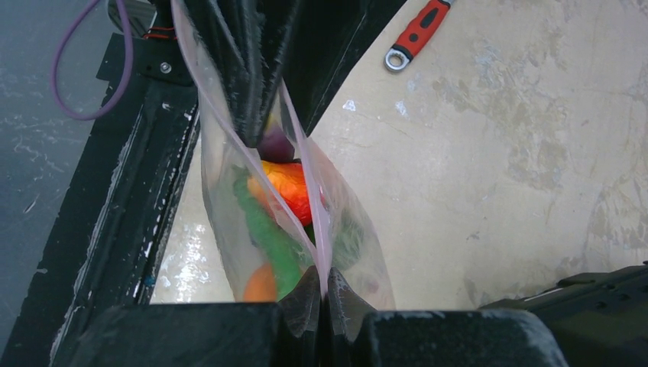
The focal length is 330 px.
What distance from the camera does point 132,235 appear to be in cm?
38.6

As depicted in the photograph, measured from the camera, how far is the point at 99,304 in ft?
1.210

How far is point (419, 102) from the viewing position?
45.3 centimetres

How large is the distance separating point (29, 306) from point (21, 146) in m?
0.186

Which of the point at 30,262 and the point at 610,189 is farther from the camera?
the point at 610,189

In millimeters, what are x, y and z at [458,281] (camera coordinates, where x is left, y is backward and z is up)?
(-159, -410, -117)

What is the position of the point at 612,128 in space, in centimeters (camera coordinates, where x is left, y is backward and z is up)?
(-40.7, -47.1, 8.6)

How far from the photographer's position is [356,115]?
441 millimetres

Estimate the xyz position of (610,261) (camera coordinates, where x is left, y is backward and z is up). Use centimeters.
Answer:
(-37.0, -43.2, -9.7)

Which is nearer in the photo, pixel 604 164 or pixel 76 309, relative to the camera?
pixel 76 309

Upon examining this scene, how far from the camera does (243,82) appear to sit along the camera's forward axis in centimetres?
10.6

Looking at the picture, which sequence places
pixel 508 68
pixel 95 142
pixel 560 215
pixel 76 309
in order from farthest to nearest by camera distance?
pixel 508 68 > pixel 560 215 > pixel 95 142 > pixel 76 309

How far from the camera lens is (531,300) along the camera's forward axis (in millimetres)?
332

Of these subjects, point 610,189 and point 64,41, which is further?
point 610,189

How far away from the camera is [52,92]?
0.405m

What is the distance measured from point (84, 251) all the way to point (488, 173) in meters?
0.505

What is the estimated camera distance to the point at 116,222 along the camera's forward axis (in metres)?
0.386

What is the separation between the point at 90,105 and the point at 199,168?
0.155m

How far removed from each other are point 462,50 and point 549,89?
137 millimetres

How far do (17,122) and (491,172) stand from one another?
597 mm

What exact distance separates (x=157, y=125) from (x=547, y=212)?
51.9 centimetres

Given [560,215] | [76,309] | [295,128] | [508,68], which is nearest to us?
[295,128]

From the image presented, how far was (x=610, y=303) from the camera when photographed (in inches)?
11.42
